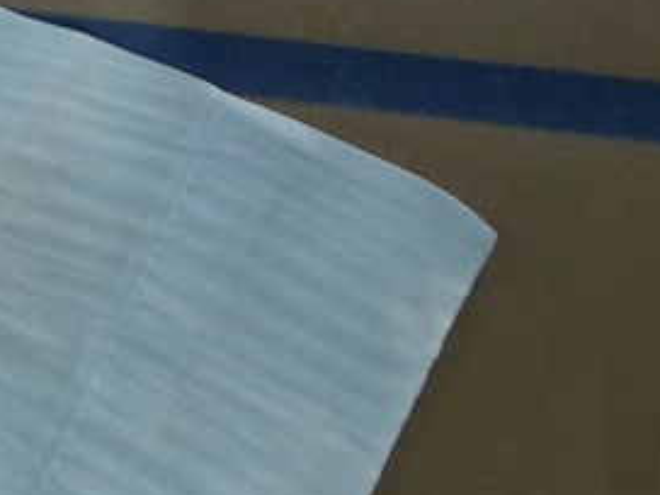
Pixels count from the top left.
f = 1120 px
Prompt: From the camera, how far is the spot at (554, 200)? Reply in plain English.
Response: The range from the camera to the spot at (554, 200) is 18.8 centimeters.

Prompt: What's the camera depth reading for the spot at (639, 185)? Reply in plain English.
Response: The distance from the camera to the spot at (639, 185) is 18.7 centimeters.

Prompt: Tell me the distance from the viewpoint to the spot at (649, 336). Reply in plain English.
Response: The range from the camera to the spot at (649, 336) is 19.0 centimeters.

